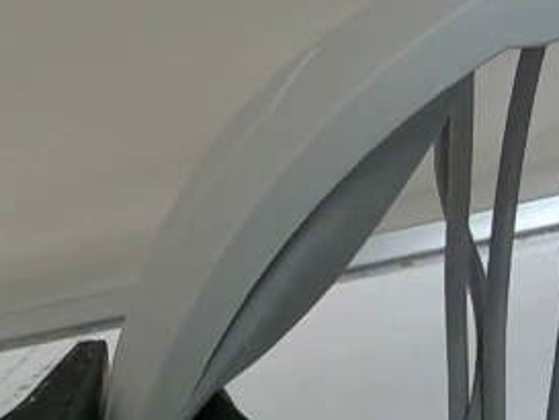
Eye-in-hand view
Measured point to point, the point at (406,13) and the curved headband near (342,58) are 1.0 centimeters apart.
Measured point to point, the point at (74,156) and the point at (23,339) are 18.0 centimeters apart.
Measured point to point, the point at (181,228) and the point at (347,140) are 2.4 centimeters apart.
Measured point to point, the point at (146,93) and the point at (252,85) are 5.7 centimeters apart.
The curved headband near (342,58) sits 10.3 centimeters from the camera.
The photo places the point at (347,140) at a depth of 9.7 centimeters.
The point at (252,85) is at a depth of 43.2 centimeters.
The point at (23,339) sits 56.9 centimeters from the camera.
